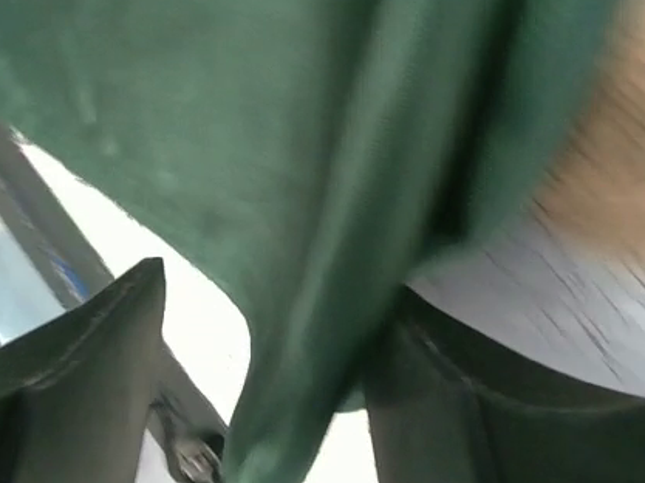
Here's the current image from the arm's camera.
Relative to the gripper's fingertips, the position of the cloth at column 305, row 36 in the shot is higher.
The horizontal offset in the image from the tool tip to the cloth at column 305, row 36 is 1 cm right.
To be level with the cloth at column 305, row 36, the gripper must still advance 2 cm.
